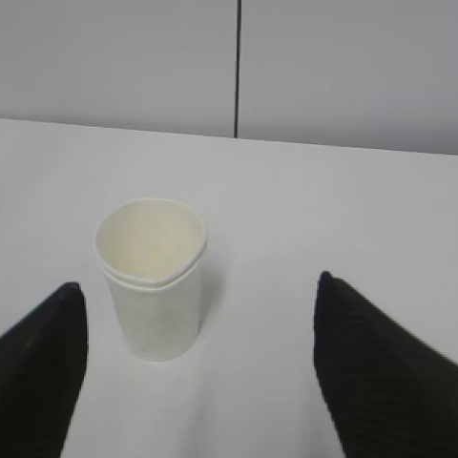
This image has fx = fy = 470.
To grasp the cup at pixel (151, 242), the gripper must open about 6 centimetres.
